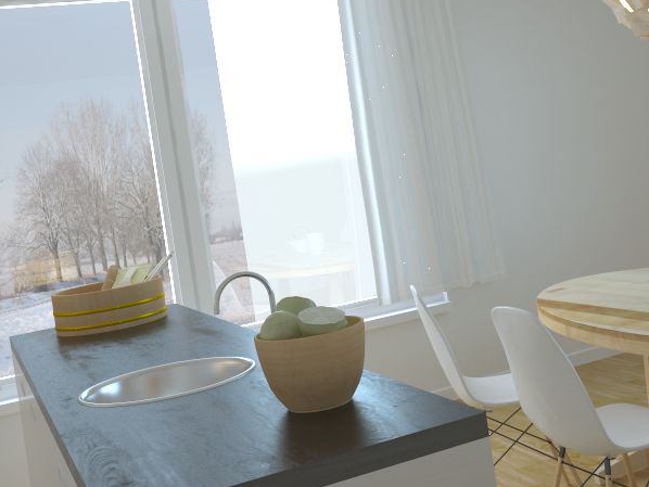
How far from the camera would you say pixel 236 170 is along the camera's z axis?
505cm

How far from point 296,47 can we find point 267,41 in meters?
0.17

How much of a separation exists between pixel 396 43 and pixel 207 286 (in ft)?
5.37

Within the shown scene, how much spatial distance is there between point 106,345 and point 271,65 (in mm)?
2470

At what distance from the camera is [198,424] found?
1828 millimetres

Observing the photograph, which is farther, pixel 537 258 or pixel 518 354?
pixel 537 258

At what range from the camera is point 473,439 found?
1.57 metres

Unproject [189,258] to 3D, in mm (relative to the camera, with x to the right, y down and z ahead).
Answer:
(-683, 72, 5000)

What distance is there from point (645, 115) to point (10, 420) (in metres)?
3.98

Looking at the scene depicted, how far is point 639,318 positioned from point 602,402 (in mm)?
1800

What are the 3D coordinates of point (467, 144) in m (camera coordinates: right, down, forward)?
(0.80, -0.55, 5.35)

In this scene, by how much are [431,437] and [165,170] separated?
3.55 meters

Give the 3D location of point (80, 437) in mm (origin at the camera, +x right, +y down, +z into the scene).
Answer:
(-451, 358, 1885)

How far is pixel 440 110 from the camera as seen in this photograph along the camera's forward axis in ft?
17.3

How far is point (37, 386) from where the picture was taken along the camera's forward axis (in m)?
2.50

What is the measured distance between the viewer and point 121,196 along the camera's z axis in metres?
4.85

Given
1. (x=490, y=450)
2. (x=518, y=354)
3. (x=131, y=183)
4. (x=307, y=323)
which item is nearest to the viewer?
(x=490, y=450)

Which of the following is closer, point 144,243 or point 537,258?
point 144,243

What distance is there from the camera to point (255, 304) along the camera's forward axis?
5.10 metres

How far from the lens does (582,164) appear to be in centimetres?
570

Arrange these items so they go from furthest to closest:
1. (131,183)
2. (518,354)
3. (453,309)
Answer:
(453,309) > (131,183) > (518,354)

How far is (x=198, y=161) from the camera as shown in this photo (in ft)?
16.3

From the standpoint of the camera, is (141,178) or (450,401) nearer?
(450,401)
